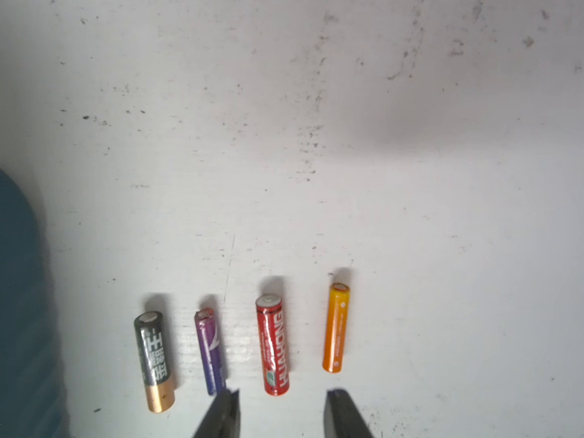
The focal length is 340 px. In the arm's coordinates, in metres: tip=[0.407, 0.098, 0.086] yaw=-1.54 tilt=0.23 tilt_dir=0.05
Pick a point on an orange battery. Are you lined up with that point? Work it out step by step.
Orange battery: at (338, 304)
Going straight down, the gripper lands at: (277, 283)
Error right in the image ≈ 0.031 m
Error up in the image ≈ -0.006 m
Image right, in the arm's axes = (cos(yaw), sin(yaw)) = (cos(-1.54), sin(-1.54)) = (0.031, -1.000)
Image up, in the arm's axes = (-sin(yaw), cos(yaw)) = (1.000, 0.031)
Move = error right * image right + error up * image up = 0.031 * (0.031, -1.000) + (-0.006) * (1.000, 0.031) = (-0.005, -0.031) m
Target = tip + move = (0.407, 0.098) + (-0.005, -0.031) = (0.402, 0.067) m
Distance to move = sqrt((-0.005)^2 + (-0.031)^2) = 0.031 m
Lined up (within 0.02 m)? 0.031 >= 0.02, so no
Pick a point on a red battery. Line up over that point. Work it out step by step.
Red battery: at (271, 325)
Going straight down, the gripper lands at: (277, 283)
Error right in the image ≈ -0.002 m
Error up in the image ≈ -0.015 m
Image right, in the arm's axes = (cos(yaw), sin(yaw)) = (cos(-1.54), sin(-1.54)) = (0.031, -1.000)
Image up, in the arm's axes = (-sin(yaw), cos(yaw)) = (1.000, 0.031)
Move = error right * image right + error up * image up = -0.002 * (0.031, -1.000) + (-0.015) * (1.000, 0.031) = (-0.015, 0.002) m
Target = tip + move = (0.407, 0.098) + (-0.015, 0.002) = (0.392, 0.100) m
Distance to move = sqrt((-0.015)^2 + 0.002^2) = 0.015 m
Lined up already (within 0.02 m)? 0.015 < 0.02, so yes
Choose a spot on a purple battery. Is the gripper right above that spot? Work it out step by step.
Purple battery: at (207, 332)
Going straight down, the gripper lands at: (277, 283)
Error right in the image ≈ -0.034 m
Error up in the image ≈ -0.022 m
Image right, in the arm's axes = (cos(yaw), sin(yaw)) = (cos(-1.54), sin(-1.54)) = (0.031, -1.000)
Image up, in the arm's axes = (-sin(yaw), cos(yaw)) = (1.000, 0.031)
Move = error right * image right + error up * image up = -0.034 * (0.031, -1.000) + (-0.022) * (1.000, 0.031) = (-0.023, 0.033) m
Target = tip + move = (0.407, 0.098) + (-0.023, 0.033) = (0.384, 0.131) m
Distance to move = sqrt((-0.023)^2 + 0.033^2) = 0.040 m
Lined up (within 0.02 m)? 0.040 >= 0.02, so no
